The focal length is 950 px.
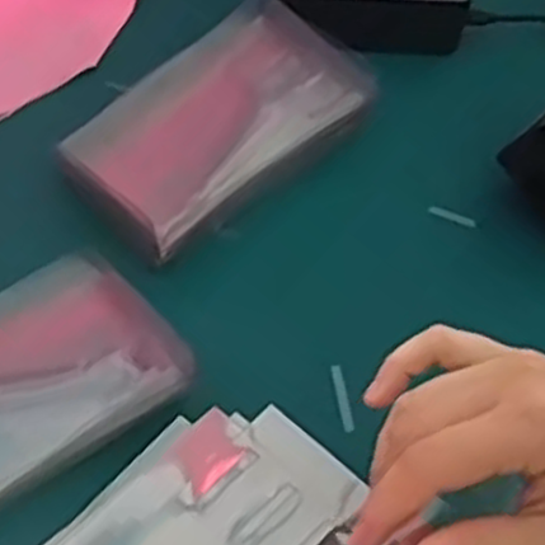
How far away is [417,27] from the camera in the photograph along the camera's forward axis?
64.7 centimetres

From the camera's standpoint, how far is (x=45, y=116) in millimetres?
627

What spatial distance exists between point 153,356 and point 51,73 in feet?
0.756

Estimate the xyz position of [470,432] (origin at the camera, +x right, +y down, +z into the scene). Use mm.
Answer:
(64, 52, 324)

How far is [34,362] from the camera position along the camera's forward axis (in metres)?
0.510

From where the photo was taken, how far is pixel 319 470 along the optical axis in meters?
0.466

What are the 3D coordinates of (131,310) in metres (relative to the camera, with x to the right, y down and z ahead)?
(-0.078, 0.021, 0.524)

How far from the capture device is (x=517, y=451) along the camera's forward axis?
0.319 m

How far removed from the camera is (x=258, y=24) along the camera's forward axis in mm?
628

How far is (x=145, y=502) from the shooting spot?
47.0 centimetres

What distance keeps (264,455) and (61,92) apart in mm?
307

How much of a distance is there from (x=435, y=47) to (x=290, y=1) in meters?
0.105

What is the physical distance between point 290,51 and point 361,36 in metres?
0.054

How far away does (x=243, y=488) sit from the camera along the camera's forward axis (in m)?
0.468

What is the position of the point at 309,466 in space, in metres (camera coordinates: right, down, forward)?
(0.017, 0.094, 0.467)

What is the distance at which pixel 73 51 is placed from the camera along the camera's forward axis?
63.4 cm
